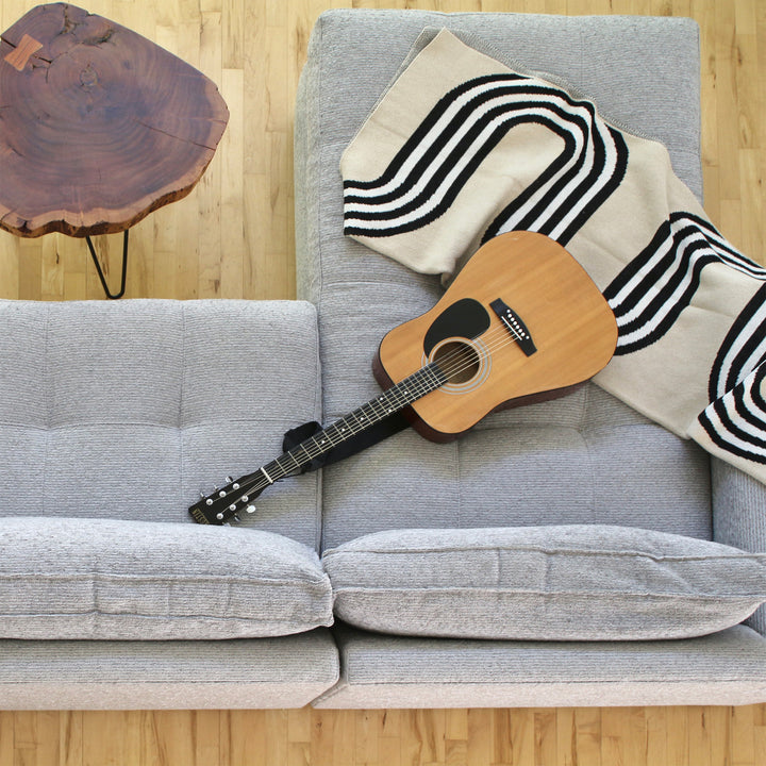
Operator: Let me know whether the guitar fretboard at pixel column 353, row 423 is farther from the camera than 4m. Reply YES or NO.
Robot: NO
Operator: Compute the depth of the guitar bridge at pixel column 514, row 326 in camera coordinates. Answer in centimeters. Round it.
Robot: I'd estimate 260cm.
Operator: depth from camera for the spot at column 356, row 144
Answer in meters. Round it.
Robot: Looks like 2.68m.
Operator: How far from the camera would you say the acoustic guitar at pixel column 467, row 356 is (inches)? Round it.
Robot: Close to 102in.
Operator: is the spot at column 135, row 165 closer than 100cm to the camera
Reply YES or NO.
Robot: NO
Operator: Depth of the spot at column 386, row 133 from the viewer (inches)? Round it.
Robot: Its depth is about 106in.
